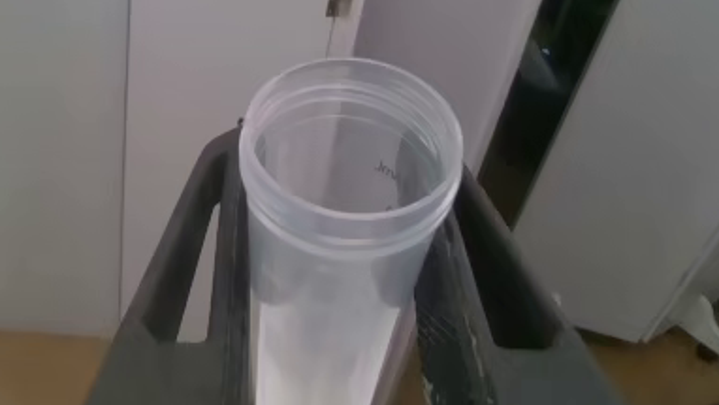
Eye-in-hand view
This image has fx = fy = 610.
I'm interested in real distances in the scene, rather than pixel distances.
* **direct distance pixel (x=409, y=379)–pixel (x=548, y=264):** 0.4 metres
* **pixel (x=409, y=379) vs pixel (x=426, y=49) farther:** Pixel (x=409, y=379)
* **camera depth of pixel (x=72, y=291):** 1.2 metres
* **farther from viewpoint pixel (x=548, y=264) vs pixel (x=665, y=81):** Pixel (x=548, y=264)
